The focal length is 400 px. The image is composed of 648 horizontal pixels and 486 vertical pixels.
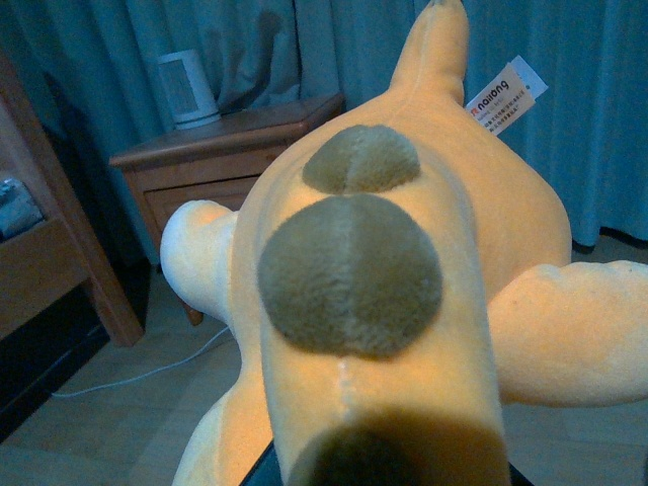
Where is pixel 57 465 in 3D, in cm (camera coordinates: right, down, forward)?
(-54.0, 44.0, 80.7)

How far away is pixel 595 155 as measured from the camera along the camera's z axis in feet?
3.061

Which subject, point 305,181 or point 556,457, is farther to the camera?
point 556,457

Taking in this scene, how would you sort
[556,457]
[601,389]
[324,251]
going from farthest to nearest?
[556,457] → [601,389] → [324,251]

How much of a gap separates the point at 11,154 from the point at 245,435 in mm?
1014

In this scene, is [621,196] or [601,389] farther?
[621,196]

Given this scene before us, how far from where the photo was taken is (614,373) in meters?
0.101

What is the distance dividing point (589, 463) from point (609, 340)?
0.666 meters

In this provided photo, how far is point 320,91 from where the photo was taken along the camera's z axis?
101.2cm

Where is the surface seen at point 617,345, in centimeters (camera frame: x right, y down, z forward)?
(7.4, 2.5, 10.1)

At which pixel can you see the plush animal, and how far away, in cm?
(349,274), 5.5 cm

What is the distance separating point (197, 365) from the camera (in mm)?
991

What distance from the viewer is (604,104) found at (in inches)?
34.61

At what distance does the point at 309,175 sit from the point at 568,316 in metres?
0.080

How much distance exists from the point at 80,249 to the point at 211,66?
55.9 cm

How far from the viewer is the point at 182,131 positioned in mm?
1001

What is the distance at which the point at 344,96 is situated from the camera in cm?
98.4

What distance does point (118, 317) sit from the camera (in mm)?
1067
